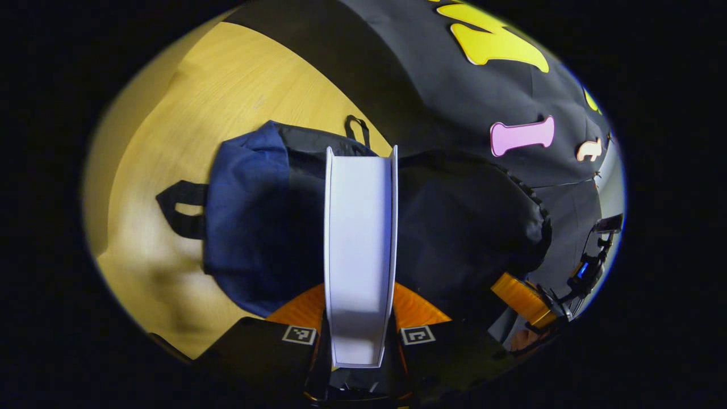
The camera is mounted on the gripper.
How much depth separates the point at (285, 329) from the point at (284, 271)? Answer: Approximately 11 cm
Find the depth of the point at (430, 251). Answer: Approximately 16 cm
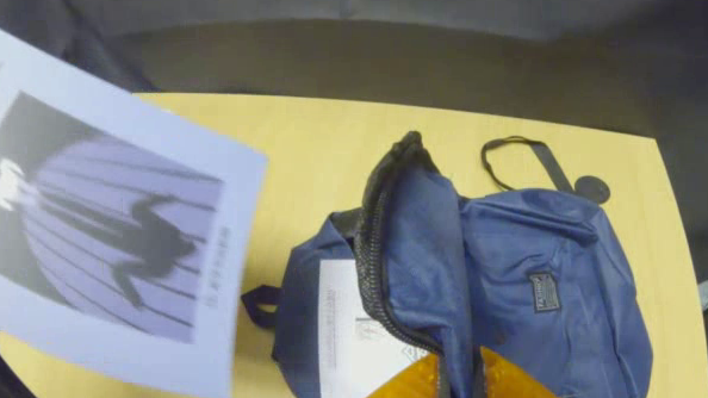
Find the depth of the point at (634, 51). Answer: Approximately 40 cm
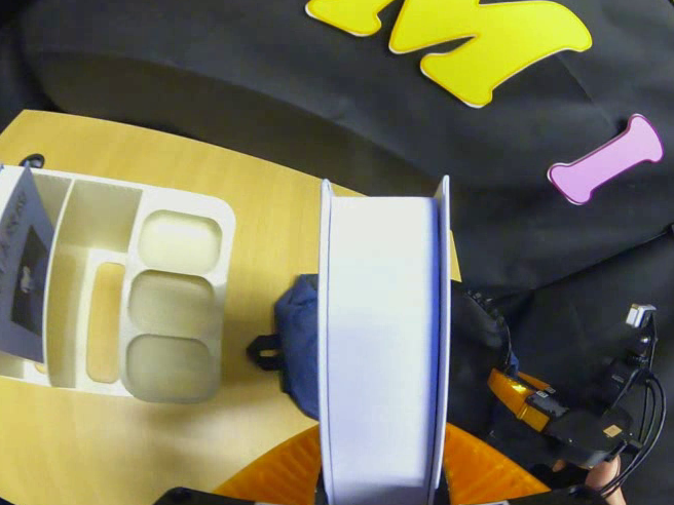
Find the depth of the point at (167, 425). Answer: Approximately 32 cm
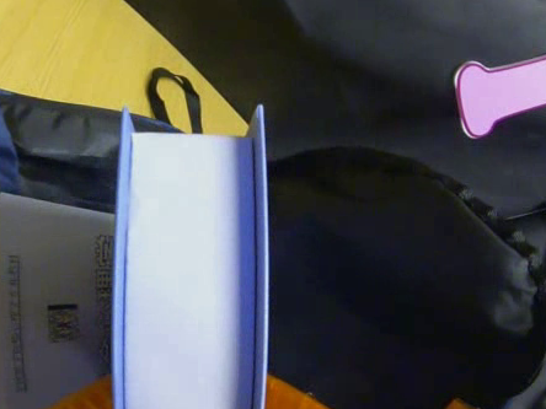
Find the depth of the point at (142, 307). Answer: Approximately 9 cm
